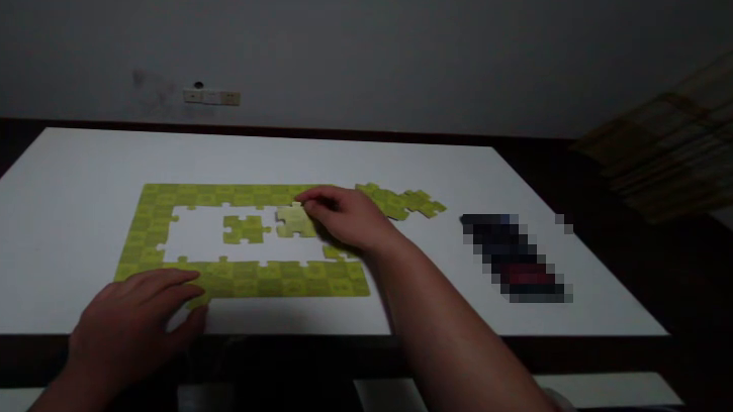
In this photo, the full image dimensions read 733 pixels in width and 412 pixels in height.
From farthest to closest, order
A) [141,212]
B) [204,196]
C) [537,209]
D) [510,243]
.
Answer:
1. [537,209]
2. [510,243]
3. [204,196]
4. [141,212]

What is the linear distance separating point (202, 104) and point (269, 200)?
1.080 metres

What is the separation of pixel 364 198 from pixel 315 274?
0.468ft

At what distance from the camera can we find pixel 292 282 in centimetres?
38.8

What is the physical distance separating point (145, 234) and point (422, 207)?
0.424 meters

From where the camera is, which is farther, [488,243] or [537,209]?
[537,209]

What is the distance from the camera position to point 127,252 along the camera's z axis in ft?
1.082

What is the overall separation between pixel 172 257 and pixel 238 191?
0.542ft

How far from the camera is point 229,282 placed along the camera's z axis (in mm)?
357

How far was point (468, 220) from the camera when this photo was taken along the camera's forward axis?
22.02 inches

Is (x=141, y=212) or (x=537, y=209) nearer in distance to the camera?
(x=141, y=212)

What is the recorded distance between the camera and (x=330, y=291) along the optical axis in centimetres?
40.0

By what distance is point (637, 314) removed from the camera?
1.773 feet

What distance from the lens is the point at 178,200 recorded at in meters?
0.407

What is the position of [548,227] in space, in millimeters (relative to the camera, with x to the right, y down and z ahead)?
(245, 39, 575)

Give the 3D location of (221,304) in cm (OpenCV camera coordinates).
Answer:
(-16.4, 15.4, 33.9)

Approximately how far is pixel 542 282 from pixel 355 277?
0.813 feet

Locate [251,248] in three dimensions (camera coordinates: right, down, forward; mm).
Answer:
(-151, 78, 400)

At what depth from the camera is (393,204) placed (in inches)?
21.29

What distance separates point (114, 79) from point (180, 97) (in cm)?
27.5

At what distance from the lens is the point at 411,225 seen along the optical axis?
534 mm

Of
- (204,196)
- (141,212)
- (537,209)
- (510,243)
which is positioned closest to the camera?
(141,212)

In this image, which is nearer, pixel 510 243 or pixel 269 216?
pixel 269 216
